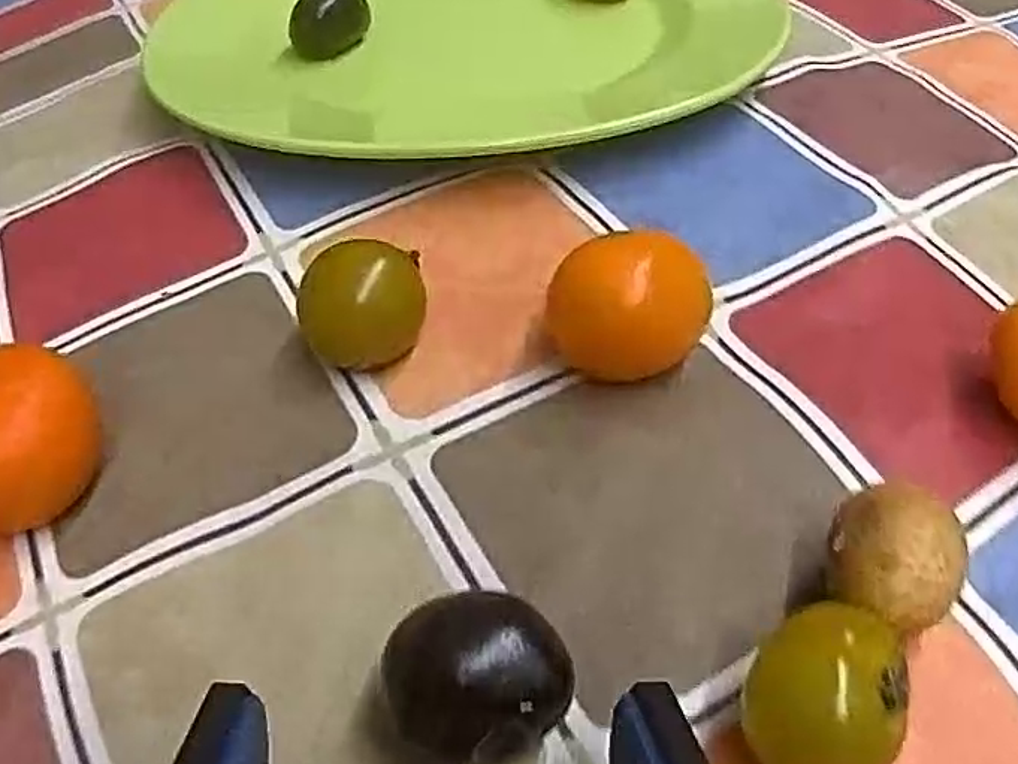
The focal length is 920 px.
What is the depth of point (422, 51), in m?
0.29
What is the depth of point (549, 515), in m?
0.17
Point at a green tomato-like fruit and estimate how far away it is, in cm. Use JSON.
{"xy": [362, 302], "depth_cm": 18.5}
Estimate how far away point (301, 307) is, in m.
0.19
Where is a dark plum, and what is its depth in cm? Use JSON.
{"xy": [479, 684], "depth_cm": 12.8}
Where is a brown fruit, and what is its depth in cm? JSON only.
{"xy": [897, 556], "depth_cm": 13.0}
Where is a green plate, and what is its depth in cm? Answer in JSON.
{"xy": [651, 71], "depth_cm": 25.5}
